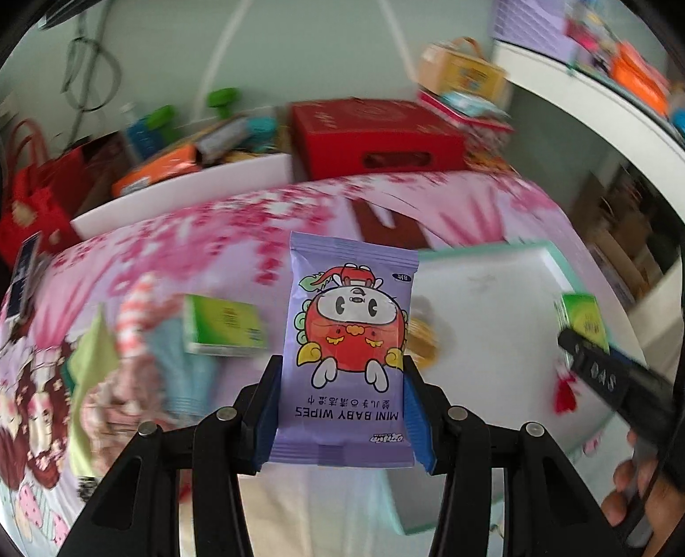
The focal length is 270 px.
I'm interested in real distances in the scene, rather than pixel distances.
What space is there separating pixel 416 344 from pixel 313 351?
135mm

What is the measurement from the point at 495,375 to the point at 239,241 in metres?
0.307

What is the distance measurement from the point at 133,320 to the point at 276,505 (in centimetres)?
18.0

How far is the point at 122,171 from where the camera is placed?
461mm

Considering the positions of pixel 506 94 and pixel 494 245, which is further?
pixel 506 94

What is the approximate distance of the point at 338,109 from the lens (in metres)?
0.507

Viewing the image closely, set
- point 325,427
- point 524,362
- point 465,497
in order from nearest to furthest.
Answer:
point 465,497 < point 325,427 < point 524,362

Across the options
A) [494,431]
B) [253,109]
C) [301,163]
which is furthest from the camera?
[253,109]

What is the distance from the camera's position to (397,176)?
408 mm

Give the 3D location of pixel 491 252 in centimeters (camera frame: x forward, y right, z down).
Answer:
(28.0, 17.2, -3.2)

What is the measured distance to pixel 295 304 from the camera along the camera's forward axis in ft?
0.350

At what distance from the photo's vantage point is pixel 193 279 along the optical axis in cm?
26.7

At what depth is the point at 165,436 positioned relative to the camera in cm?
6.0

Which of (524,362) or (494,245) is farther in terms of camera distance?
(494,245)

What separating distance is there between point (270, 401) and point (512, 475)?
0.258ft

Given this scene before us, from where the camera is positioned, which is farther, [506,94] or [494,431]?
[506,94]

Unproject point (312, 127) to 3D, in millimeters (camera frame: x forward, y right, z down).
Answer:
(429, -51, -267)

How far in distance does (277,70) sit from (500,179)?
0.543 metres

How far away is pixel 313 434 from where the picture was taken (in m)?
0.087

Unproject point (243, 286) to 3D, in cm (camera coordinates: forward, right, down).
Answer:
(26.5, -10.1, 0.7)

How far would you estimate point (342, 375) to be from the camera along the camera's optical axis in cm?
9.6

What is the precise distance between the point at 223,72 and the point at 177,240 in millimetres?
456

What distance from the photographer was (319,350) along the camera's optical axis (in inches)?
3.94
